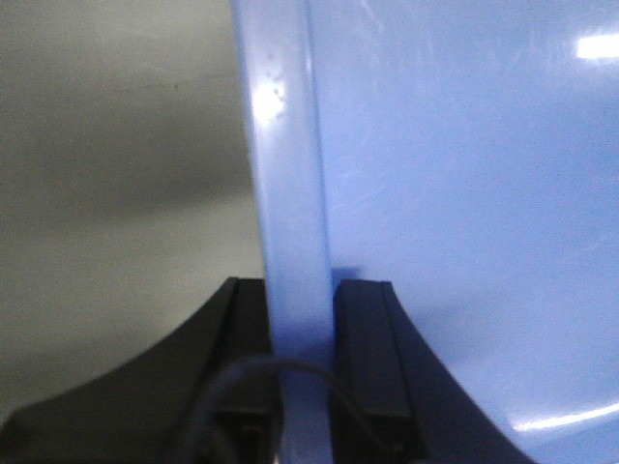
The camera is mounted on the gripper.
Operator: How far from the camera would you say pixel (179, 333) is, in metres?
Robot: Approximately 0.085 m
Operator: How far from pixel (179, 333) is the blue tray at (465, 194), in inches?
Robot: Approximately 3.5 in
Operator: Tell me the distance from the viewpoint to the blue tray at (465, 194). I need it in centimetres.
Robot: Approximately 13.7 cm
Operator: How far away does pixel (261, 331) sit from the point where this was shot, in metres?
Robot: Approximately 0.092 m
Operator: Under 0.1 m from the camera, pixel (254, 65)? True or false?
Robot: True
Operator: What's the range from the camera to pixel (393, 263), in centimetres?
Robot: Approximately 13.7 cm
